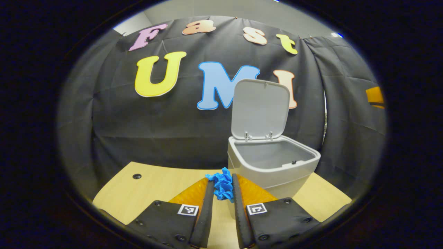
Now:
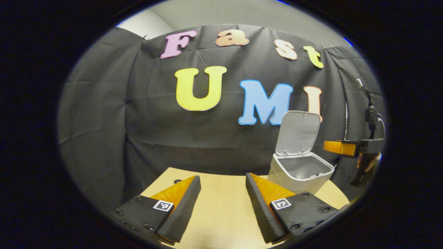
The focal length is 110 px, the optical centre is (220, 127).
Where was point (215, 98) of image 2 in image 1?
[171, 82]
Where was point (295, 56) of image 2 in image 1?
[264, 42]
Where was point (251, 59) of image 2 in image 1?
[214, 43]
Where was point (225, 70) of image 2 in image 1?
[184, 54]
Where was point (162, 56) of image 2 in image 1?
[130, 49]
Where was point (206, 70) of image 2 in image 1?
[166, 56]
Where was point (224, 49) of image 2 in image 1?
[188, 37]
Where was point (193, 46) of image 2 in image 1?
[160, 37]
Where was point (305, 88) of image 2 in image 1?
[275, 72]
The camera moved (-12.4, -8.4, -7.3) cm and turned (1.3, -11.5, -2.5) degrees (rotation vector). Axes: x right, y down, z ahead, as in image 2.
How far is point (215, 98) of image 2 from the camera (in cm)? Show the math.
Match in image 1: (171, 82)
Lens distortion: too large to triangulate
Depth ≈ 69.5 cm
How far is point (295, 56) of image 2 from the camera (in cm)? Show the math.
Match in image 1: (264, 42)
Lens distortion: too large to triangulate
Depth ≈ 60.6 cm
